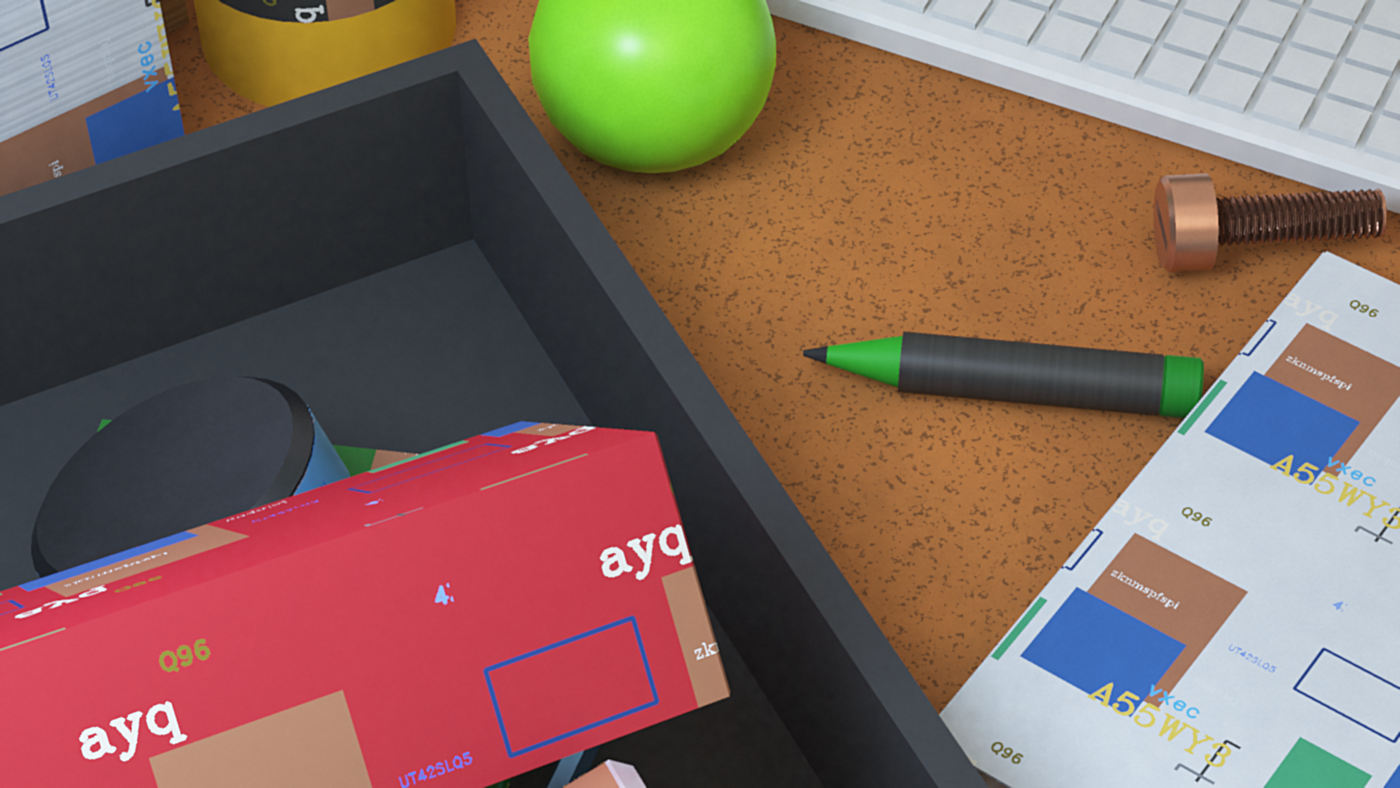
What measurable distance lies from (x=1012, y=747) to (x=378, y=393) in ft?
0.766

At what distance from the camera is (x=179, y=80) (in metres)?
1.018

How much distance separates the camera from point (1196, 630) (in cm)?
83.2

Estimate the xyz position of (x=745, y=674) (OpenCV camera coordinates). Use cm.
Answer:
(1.3, 7.9, 84.4)

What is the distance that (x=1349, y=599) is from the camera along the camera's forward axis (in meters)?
0.839

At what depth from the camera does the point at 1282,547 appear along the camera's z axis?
852mm

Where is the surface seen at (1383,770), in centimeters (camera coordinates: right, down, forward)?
(18.2, 10.0, 80.0)

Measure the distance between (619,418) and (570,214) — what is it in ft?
0.202

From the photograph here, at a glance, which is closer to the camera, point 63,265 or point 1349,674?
point 1349,674

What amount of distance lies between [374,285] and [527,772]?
0.195 m

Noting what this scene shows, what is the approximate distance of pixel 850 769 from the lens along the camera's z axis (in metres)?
0.790

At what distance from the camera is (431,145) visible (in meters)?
0.924

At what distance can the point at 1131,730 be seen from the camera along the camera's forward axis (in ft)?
2.657

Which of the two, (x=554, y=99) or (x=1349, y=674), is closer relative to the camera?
(x=1349, y=674)

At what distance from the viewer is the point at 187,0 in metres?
1.046

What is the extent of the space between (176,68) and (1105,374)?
0.341 metres

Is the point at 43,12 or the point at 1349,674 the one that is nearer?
the point at 1349,674
